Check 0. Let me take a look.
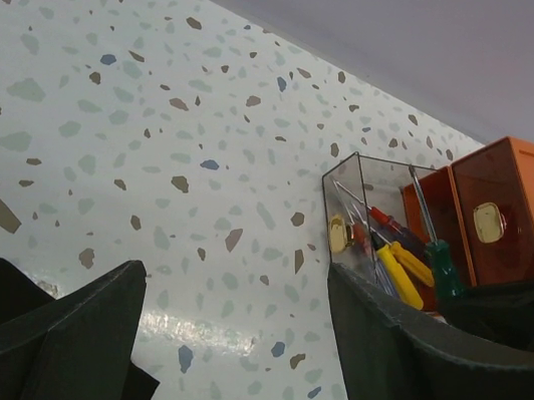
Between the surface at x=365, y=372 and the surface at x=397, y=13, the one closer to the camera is the surface at x=365, y=372.
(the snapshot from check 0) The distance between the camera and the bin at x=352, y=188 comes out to 40.1 cm.
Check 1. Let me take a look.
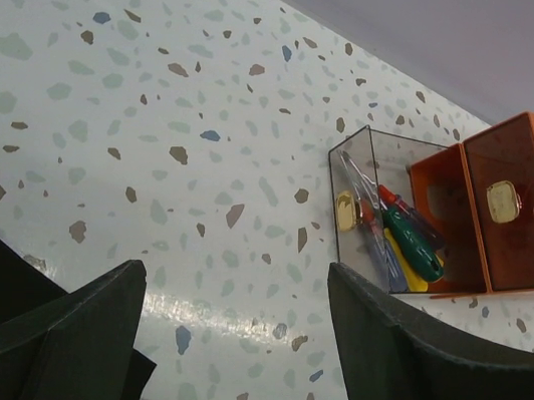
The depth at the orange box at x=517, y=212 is 35.4 cm.
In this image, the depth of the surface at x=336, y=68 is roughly 48.7 cm.
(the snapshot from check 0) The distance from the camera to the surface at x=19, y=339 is 7.4 cm.
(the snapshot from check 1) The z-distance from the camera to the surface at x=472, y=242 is 44.3 cm.
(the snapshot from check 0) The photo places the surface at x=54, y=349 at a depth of 7.9 cm.
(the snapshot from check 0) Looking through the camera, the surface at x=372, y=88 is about 55.9 cm away.
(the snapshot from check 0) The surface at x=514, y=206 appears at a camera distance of 37.7 cm.
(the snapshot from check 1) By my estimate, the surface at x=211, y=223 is 34.7 cm from the camera.
